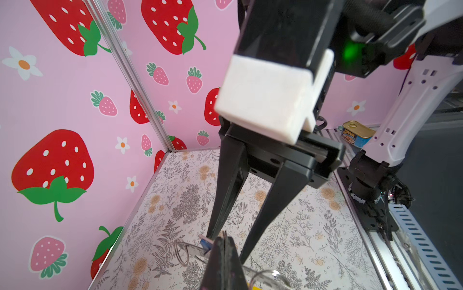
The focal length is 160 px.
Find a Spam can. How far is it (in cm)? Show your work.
Location: (357, 133)
Endpoints: (351, 143), (361, 124)
Apparent span = sqrt((361 - 351)^2 + (143 - 124)^2) = 21 px
True span: about 7.6 cm
Depth = focal length * true span / apparent span = 160 * 7.6 / 21 = 57.9 cm
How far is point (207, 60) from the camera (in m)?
0.59
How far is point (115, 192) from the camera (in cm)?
58.2
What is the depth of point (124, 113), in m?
0.64
